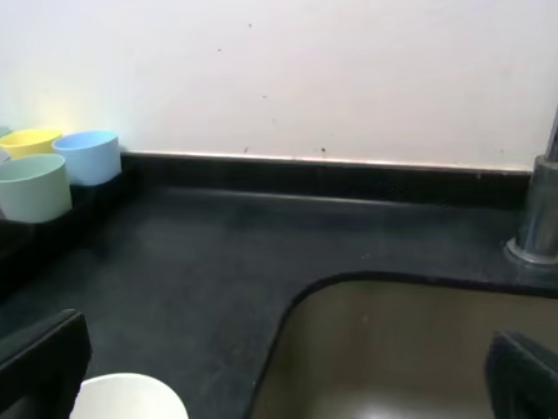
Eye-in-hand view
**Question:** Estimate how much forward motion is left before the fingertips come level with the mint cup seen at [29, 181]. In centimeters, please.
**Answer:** 29.5 centimeters.

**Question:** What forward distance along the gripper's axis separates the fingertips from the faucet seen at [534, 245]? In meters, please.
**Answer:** 0.257 meters.

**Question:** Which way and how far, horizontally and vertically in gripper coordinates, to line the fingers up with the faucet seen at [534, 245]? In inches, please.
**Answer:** 9.2 inches to the right; 5.9 inches down.

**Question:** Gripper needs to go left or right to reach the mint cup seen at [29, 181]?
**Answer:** Left.

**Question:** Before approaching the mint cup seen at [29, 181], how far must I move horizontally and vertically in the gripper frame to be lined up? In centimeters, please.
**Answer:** 26.6 centimeters to the left; 10.4 centimeters down.

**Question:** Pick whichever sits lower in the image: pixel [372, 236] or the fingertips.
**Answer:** The fingertips.

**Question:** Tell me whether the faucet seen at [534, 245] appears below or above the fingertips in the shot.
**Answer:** Above.

